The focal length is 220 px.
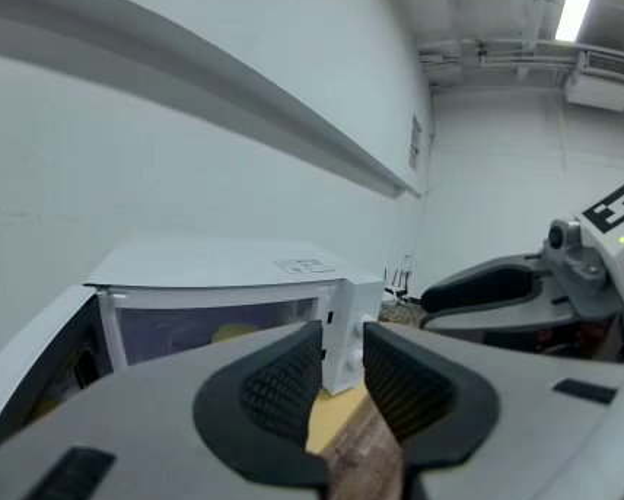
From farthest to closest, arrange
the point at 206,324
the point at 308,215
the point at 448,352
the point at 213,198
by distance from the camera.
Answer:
1. the point at 308,215
2. the point at 213,198
3. the point at 206,324
4. the point at 448,352

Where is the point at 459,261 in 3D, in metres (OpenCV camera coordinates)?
(1.884, 0.204, 2.461)

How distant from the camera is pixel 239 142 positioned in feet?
2.545

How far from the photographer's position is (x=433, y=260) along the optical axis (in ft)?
8.761

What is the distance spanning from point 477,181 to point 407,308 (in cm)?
188.1

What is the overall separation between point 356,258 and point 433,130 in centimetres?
233.6

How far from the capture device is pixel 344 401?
0.419 m

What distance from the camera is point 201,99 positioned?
2.013 feet

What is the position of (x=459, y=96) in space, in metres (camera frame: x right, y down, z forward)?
(2.061, -2.135, 2.197)

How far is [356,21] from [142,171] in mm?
1371

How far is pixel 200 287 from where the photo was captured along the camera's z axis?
0.905 feet

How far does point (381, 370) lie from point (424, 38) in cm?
303.8

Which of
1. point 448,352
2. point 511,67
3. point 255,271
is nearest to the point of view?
point 448,352

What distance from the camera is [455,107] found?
2.265 metres

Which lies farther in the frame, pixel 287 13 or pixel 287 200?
pixel 287 200

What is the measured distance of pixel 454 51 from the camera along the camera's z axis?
5.086ft

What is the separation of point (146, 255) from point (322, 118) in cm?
86.7

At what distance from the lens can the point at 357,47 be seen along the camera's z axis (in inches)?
36.73

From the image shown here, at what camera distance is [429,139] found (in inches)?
96.59

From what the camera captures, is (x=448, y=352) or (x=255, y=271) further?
(x=255, y=271)

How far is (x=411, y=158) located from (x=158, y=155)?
2.203 metres

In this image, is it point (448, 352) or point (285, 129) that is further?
point (285, 129)

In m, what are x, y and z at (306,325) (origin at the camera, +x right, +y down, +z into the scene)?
(-0.003, 0.039, 0.114)
